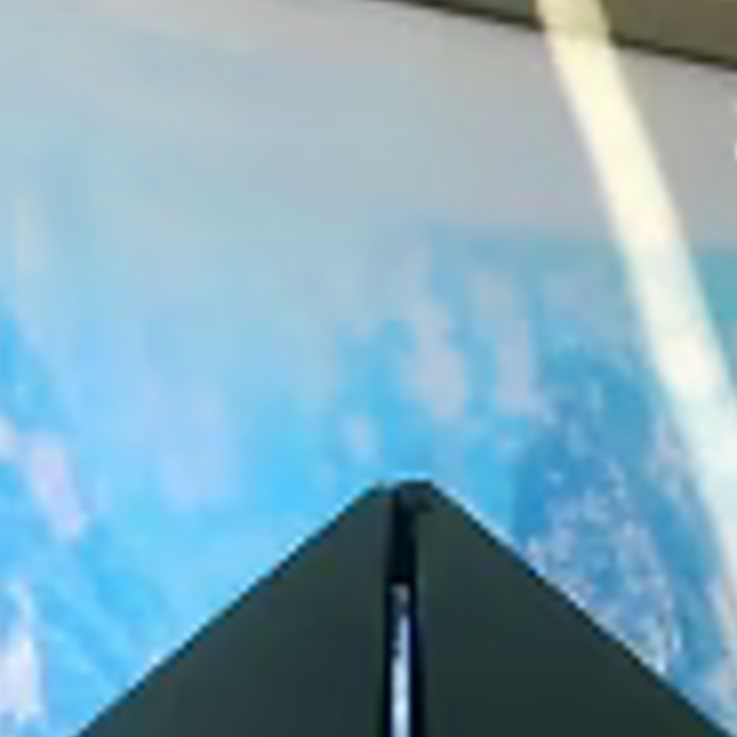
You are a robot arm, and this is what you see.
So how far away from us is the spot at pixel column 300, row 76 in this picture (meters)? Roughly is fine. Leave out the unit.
1.01
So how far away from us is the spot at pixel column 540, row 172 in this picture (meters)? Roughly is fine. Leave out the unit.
1.04
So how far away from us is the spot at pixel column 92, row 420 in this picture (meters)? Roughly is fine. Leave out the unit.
0.79
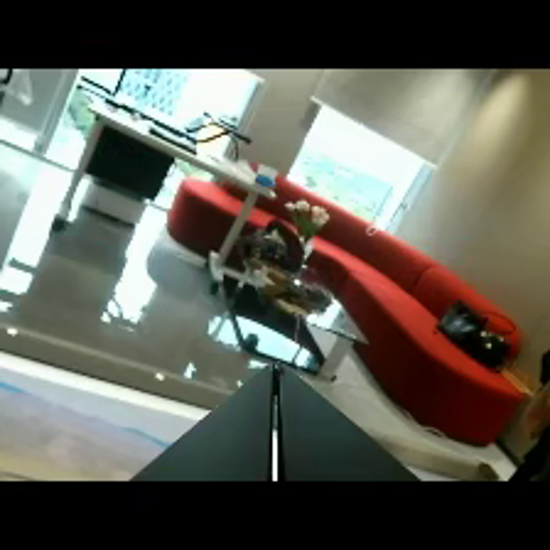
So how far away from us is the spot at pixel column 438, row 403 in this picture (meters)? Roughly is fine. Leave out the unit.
1.97
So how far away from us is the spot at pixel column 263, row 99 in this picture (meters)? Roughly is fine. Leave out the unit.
3.35
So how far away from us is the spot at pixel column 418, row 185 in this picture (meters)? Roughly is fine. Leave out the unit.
3.56
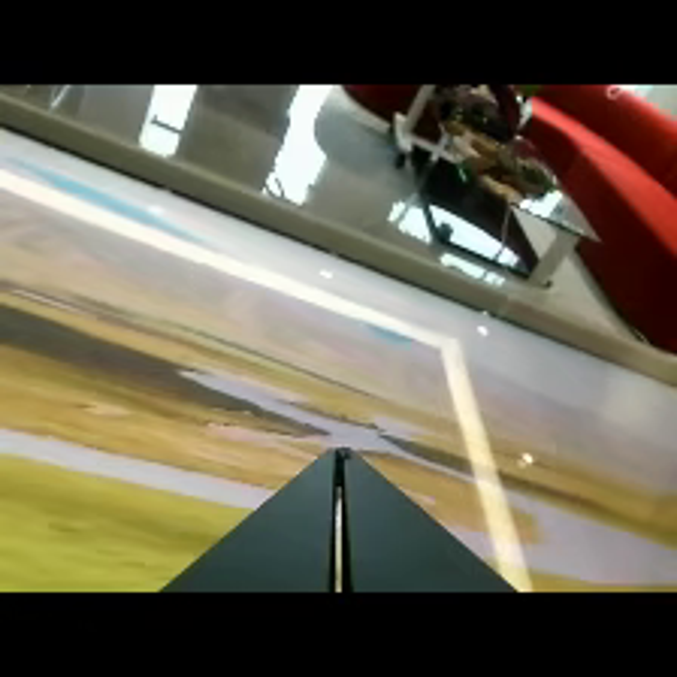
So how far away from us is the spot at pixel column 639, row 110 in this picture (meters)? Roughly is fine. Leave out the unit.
3.19
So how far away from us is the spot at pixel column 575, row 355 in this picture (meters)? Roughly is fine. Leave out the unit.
1.17
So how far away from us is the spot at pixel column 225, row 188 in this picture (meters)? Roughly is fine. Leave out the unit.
1.02
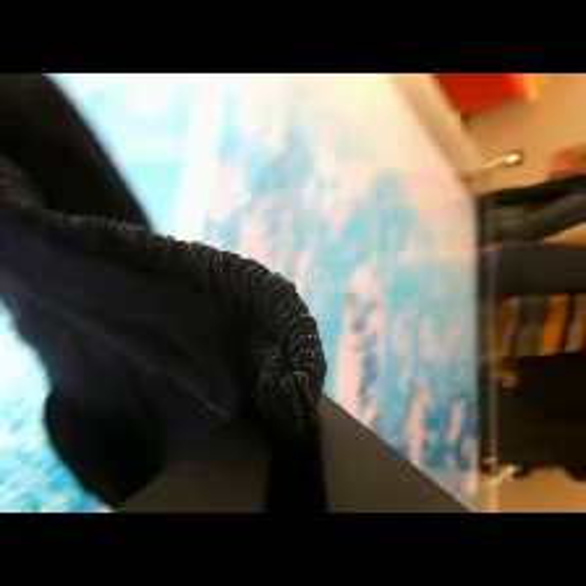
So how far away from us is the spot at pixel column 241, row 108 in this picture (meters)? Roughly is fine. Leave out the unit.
0.64
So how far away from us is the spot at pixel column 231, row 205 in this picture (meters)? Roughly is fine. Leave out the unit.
0.60
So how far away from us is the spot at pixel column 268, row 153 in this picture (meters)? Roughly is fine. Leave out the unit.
0.67
